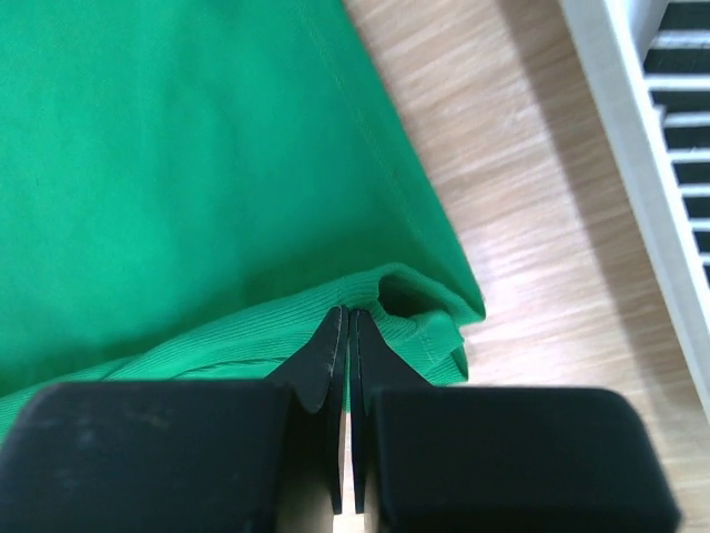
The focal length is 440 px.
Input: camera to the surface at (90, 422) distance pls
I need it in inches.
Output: 1.3in
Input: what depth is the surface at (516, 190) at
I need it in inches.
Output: 7.1in
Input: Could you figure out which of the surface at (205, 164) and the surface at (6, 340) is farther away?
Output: the surface at (6, 340)
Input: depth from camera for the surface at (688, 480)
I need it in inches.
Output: 8.5in
